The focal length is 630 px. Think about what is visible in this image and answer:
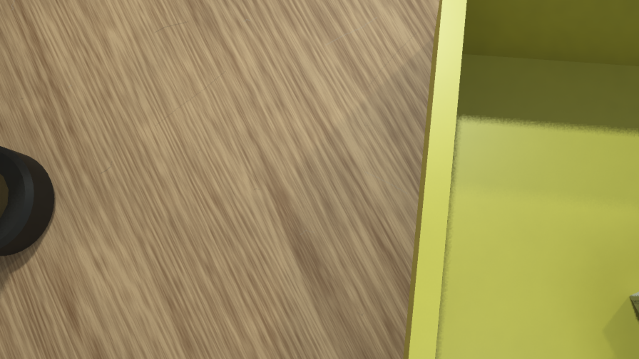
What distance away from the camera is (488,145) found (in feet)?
1.439

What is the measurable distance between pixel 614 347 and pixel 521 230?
0.094m

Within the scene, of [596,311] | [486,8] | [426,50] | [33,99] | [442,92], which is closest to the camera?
[442,92]

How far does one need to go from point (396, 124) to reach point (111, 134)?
21.3 cm

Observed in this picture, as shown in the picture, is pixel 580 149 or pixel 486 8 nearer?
pixel 486 8

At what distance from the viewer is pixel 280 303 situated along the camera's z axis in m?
0.441

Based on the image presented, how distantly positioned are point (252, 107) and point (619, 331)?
0.958 feet

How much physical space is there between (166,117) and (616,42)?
1.029ft

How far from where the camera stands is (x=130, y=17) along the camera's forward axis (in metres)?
0.491

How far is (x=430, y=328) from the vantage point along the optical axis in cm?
31.1

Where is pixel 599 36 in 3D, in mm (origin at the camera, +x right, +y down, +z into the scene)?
(175, -89, 395)

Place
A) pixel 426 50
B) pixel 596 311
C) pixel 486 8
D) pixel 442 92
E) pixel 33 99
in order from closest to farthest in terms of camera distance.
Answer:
pixel 442 92 < pixel 486 8 < pixel 596 311 < pixel 426 50 < pixel 33 99

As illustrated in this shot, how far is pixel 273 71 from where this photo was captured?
0.469 meters

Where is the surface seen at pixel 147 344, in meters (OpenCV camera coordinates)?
(-0.122, 0.117, 0.447)

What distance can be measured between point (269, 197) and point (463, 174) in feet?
0.451

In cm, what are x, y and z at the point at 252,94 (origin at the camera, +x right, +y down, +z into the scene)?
(-5.0, -6.3, 46.8)

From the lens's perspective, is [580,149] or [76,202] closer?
[580,149]

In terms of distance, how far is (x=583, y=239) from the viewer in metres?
0.421

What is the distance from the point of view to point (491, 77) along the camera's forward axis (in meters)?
0.446

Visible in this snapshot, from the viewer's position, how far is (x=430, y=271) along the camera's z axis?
0.315 metres

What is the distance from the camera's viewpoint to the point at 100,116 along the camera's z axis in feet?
1.575

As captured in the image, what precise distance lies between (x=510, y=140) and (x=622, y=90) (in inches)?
3.29
